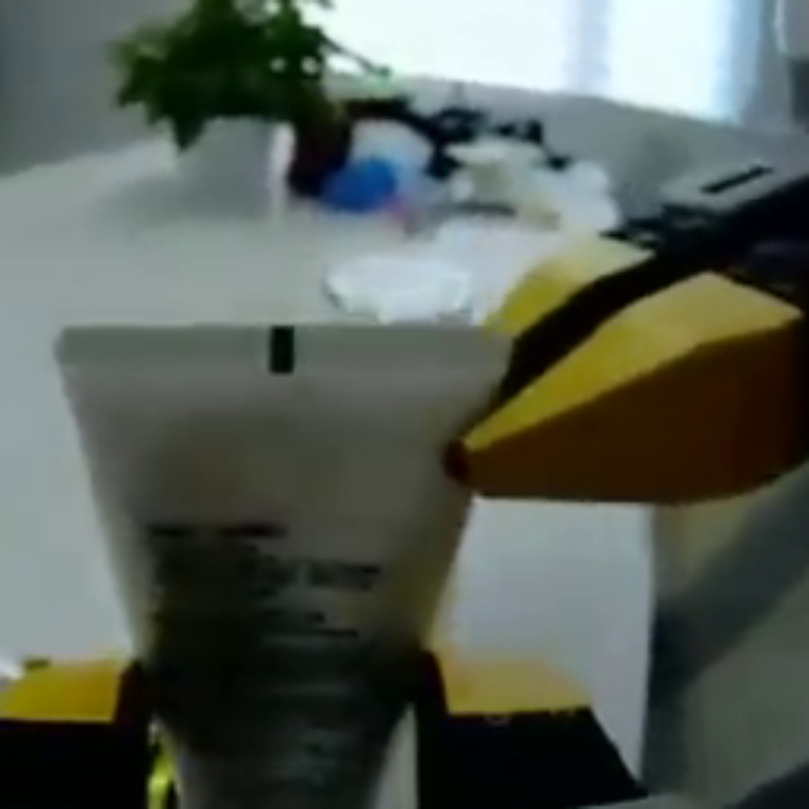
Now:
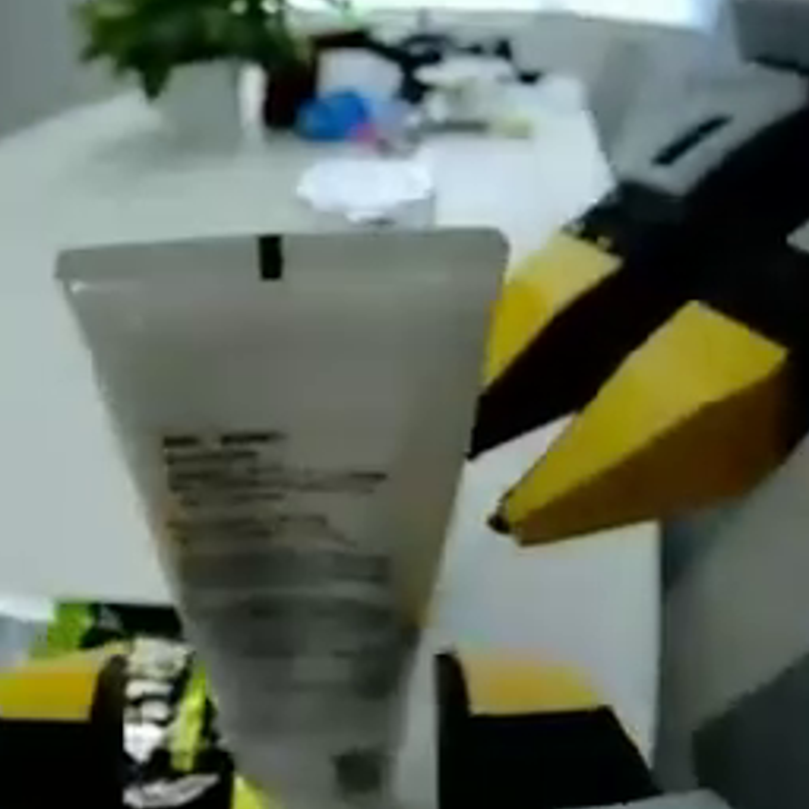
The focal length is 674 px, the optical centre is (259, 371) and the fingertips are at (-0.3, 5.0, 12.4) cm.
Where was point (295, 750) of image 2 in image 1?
out of view
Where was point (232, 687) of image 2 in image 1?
[199, 779]
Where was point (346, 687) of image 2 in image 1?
[316, 783]
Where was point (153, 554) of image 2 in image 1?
[130, 625]
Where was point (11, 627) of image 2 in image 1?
out of view
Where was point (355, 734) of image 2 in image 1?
out of view
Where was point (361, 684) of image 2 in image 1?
[333, 780]
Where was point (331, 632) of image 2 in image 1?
[307, 727]
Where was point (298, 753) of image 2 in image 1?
out of view
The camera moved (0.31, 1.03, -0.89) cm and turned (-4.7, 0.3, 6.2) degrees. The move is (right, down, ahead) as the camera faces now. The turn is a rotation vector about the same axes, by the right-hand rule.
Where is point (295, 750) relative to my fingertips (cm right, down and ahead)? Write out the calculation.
In image 1: out of view, so can't triangulate
Depth by eye ≈ 15.2 cm
Right of the camera ≈ 0.9 cm
Down from the camera ≈ 9.7 cm
Offset = (right, down, depth) − fingertips = (0.9, 9.7, 15.2) − (-0.3, 5.0, 12.4) = (1.2, 4.7, 2.8) cm
If I closed now, would that point be between the fingertips? no
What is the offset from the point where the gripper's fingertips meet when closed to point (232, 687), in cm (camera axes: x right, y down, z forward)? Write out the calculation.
In image 1: (199, 779)
Lens distortion: too large to triangulate
Depth by eye ≈ 13.2 cm
Right of the camera ≈ -0.6 cm
Down from the camera ≈ 6.7 cm
Offset = (right, down, depth) − fingertips = (-0.6, 6.7, 13.2) − (-0.3, 5.0, 12.4) = (-0.3, 1.7, 0.8) cm
If I closed now, would that point be between the fingertips? maybe
